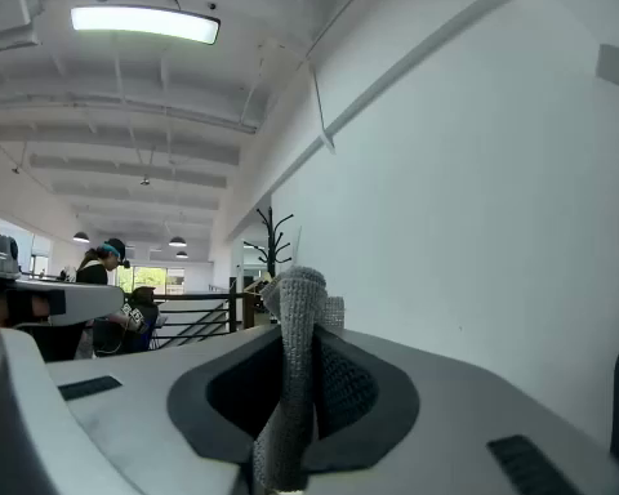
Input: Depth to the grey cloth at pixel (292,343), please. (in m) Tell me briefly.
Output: 0.09m or so.
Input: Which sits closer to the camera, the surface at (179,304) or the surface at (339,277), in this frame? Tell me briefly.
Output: The surface at (339,277), I think.
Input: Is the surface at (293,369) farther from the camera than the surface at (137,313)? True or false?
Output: False.
